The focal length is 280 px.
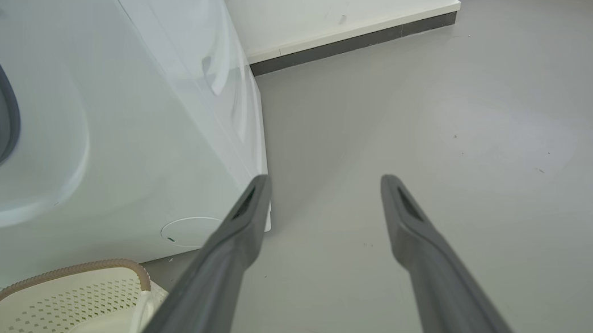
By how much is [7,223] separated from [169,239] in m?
0.215

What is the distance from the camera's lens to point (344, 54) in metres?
0.927

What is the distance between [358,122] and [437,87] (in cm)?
24.9

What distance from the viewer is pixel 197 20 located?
0.429 meters

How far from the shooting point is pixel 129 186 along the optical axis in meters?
0.385

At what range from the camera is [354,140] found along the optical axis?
2.227 ft

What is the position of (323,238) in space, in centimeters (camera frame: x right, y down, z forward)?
(5.3, 14.0, 54.1)

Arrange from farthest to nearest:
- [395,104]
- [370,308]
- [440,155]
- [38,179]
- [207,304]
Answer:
[395,104], [440,155], [370,308], [38,179], [207,304]

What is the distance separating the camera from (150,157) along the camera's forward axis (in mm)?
352

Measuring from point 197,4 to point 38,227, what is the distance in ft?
1.346

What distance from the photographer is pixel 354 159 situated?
64.5cm

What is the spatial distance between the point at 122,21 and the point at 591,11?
130.9 cm

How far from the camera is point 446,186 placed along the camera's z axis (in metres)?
0.549

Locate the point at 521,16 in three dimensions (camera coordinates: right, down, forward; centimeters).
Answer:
(75.5, -51.0, 85.7)

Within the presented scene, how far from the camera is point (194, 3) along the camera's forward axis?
1.425ft

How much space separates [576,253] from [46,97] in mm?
766

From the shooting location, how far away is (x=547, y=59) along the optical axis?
0.708 m

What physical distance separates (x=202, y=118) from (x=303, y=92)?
21.68 inches

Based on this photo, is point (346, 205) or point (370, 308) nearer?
point (370, 308)

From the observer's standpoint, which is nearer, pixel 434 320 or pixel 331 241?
pixel 434 320

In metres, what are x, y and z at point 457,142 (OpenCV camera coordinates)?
(0.369, -0.056, 0.609)

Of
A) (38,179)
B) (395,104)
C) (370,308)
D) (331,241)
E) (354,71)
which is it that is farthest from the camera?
(354,71)

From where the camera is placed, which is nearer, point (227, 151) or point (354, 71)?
point (227, 151)
